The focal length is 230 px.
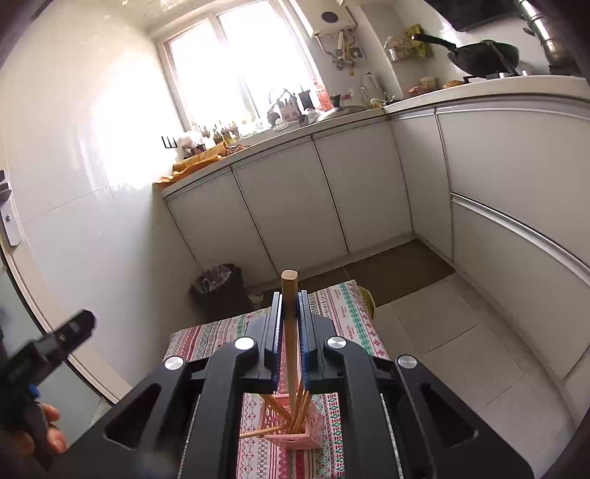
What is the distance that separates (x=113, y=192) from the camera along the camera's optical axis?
2.162 feet

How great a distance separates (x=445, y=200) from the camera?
28.58 inches

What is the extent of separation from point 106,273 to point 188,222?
577 mm

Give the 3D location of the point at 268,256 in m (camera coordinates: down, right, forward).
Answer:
(0.067, -0.119, 1.169)

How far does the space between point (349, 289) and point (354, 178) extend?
2.040ft

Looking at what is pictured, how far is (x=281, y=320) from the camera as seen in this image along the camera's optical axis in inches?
3.94

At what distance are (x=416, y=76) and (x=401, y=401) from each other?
1570 millimetres

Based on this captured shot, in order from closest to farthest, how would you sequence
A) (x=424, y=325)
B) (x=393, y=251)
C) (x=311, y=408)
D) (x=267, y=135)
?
1. (x=311, y=408)
2. (x=424, y=325)
3. (x=393, y=251)
4. (x=267, y=135)

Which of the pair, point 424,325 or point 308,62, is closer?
point 424,325

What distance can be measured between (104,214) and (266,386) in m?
0.844

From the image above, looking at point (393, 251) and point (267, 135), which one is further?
point (267, 135)

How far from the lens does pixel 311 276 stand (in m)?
1.242

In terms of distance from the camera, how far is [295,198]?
105.3 centimetres

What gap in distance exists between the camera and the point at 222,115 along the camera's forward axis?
1.430 m

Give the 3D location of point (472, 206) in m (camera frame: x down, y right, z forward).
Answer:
(-0.123, 0.593, 0.564)

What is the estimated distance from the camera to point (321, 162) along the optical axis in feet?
3.236

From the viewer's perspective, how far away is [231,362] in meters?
0.066
